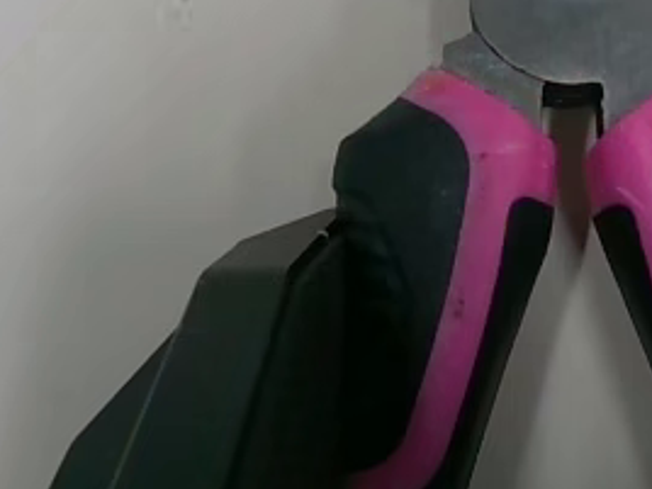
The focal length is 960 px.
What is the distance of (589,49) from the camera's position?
0.094 metres

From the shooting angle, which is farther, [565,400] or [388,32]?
[388,32]

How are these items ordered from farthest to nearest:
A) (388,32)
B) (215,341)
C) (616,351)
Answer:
1. (388,32)
2. (616,351)
3. (215,341)

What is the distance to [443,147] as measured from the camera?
0.088 metres

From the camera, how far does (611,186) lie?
0.087m

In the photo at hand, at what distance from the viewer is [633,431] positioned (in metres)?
0.099

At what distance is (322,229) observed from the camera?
0.088 meters

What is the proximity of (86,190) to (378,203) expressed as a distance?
5.2 cm

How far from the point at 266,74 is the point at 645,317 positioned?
0.062m

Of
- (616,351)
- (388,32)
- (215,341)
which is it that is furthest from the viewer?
(388,32)

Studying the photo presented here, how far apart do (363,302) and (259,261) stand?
0.039ft

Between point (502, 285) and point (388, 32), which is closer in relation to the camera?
point (502, 285)

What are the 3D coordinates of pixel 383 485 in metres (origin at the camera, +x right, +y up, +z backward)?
(0.005, -0.020, -0.084)

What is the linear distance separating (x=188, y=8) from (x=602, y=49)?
0.060 metres

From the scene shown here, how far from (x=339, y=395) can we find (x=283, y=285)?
15 millimetres

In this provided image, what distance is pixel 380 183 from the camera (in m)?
0.089

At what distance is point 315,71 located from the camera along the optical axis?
0.124 metres

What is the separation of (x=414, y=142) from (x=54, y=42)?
6.6 centimetres

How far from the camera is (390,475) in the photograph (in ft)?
0.274

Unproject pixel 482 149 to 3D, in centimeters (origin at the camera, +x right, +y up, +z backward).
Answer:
(1.4, 0.9, -8.7)

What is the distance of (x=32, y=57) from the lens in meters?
0.135

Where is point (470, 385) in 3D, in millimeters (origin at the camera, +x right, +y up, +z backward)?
(12, -12, -83)
